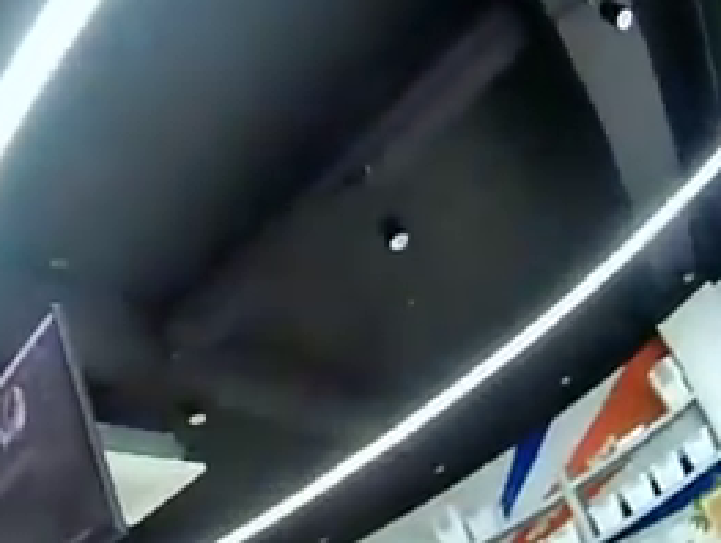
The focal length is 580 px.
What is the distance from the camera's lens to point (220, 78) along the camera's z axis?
215.2cm

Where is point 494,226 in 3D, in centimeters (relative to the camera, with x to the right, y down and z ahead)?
(80.9, -27.9, 337.6)

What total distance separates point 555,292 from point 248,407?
92.67 inches

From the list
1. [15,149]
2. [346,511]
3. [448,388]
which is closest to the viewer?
[15,149]

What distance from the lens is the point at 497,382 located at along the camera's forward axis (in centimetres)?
460.7

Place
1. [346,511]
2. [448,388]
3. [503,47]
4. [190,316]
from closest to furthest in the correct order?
1. [503,47]
2. [190,316]
3. [448,388]
4. [346,511]

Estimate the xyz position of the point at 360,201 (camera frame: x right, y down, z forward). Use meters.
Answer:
(0.010, -0.342, 2.858)

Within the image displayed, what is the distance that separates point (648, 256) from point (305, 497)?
3356mm

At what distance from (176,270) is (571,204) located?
2.440 m

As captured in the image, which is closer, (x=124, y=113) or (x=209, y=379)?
(x=124, y=113)

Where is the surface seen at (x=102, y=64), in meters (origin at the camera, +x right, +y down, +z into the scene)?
(-0.882, -0.800, 1.896)

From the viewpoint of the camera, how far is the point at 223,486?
13.401 ft

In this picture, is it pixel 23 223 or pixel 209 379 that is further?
pixel 209 379

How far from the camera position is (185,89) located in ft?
6.932

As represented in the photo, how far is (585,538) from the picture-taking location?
445.6 centimetres

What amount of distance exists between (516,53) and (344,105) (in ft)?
3.032

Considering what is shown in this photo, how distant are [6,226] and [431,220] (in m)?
2.120

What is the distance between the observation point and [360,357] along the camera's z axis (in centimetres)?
368.3

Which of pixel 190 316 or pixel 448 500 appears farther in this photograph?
pixel 448 500

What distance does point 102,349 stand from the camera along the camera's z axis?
2.743 meters

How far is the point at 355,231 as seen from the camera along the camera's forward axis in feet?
9.743

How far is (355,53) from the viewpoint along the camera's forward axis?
232.9 cm

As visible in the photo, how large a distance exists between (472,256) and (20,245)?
98.13 inches
